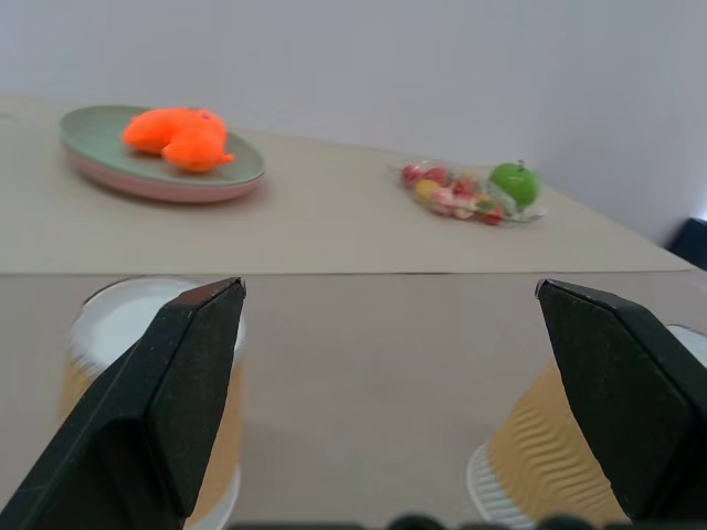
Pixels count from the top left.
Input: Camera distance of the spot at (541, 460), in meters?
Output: 0.192 m
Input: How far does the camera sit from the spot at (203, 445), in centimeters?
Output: 7.6 cm
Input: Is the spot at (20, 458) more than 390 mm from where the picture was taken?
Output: no
